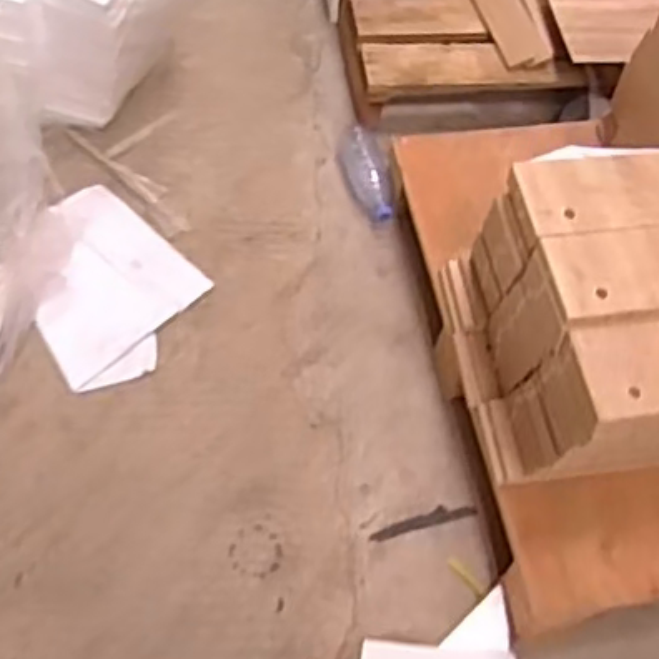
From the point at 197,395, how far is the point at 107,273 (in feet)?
0.809

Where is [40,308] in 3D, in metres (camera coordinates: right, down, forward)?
(-0.444, -0.033, 1.464)

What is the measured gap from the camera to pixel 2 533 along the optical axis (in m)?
1.336

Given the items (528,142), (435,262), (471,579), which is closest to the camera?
(471,579)

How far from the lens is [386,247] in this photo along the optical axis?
1614mm

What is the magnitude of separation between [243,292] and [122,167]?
1.036ft

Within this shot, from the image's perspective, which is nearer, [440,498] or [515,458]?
[515,458]

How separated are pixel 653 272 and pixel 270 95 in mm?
881

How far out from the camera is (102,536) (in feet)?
4.416

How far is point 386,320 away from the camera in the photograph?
1.544 m

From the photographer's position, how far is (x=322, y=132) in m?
1.720

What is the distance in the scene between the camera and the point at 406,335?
152.8 cm

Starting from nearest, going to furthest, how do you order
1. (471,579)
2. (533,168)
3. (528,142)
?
(533,168) < (471,579) < (528,142)

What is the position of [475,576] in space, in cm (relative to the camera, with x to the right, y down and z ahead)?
(20.7, 34.8, 134.4)

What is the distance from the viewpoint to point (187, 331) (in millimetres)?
1499

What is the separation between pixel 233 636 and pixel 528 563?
0.403m

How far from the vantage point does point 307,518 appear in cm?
137.0

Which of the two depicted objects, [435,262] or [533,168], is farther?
[435,262]

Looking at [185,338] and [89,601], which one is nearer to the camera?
[89,601]

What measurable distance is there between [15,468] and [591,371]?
82.5cm

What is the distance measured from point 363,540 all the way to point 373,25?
0.955 meters

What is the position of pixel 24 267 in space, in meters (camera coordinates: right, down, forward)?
(-0.464, -0.096, 1.443)

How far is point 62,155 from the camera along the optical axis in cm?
158.6
